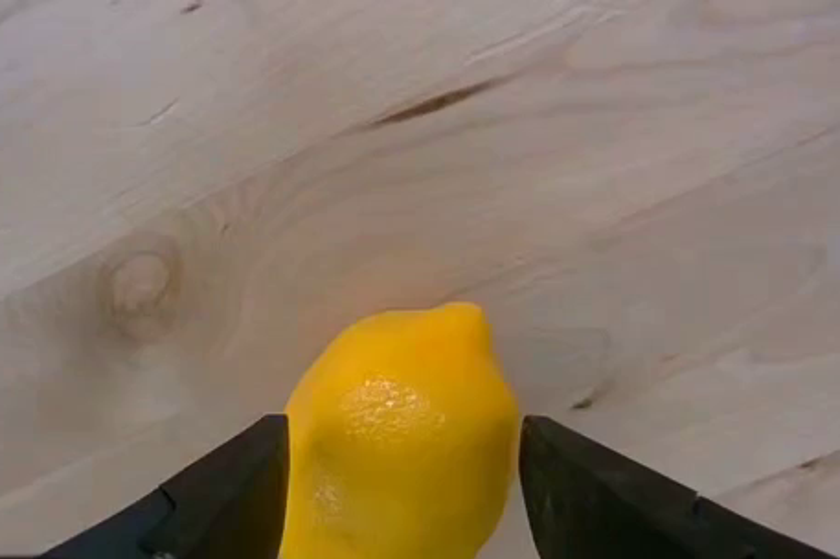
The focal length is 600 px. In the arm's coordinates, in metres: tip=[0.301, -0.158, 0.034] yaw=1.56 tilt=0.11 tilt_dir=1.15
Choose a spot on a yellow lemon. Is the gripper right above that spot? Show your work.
Yellow lemon: pixel (403, 458)
Spot straight below the gripper: (386, 437)
Error right in the picture: about 0.003 m
Error up in the picture: about -0.004 m
Picture right, in the arm's axes = (cos(yaw), sin(yaw)) = (cos(1.56), sin(1.56)) = (0.011, 1.000)
Picture up, in the arm's axes = (-sin(yaw), cos(yaw)) = (-1.000, 0.011)
Move = error right * picture right + error up * picture up = 0.003 * (0.011, 1.000) + (-0.004) * (-1.000, 0.011) = (0.004, 0.003) m
Target = tip + move = (0.301, -0.158) + (0.004, 0.003) = (0.305, -0.155) m
Length of the move = sqrt(0.004^2 + 0.003^2) = 0.005 m
Lined up (within 0.02 m)? 0.005 < 0.02, so yes
